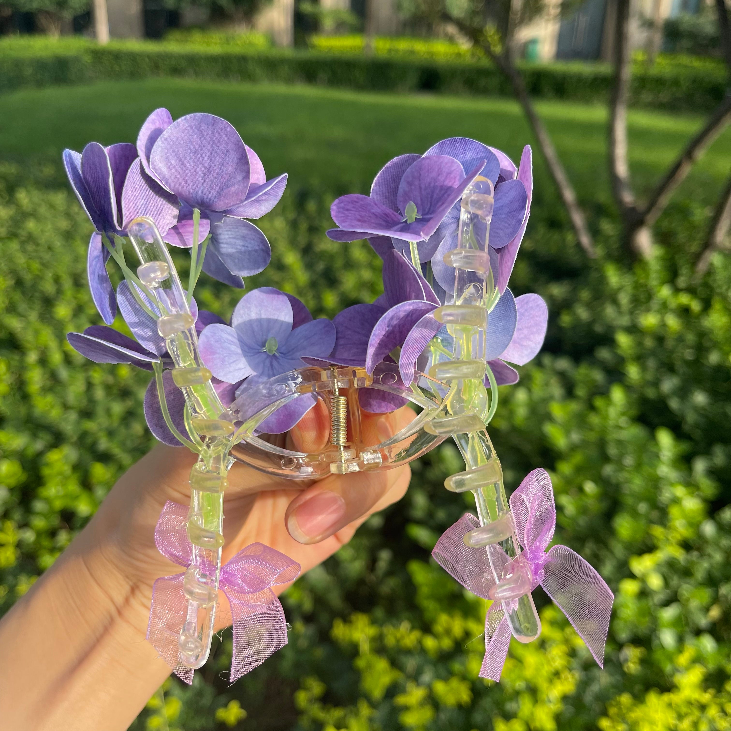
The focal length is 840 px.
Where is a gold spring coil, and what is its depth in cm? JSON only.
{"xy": [339, 421], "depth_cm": 23.5}
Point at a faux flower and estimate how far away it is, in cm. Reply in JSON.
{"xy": [213, 189], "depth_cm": 22.1}
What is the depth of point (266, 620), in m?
0.217
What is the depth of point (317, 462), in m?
0.237
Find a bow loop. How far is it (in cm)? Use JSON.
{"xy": [534, 511], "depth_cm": 21.8}
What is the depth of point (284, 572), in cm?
22.0
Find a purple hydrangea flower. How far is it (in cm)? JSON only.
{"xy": [113, 206], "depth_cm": 20.6}
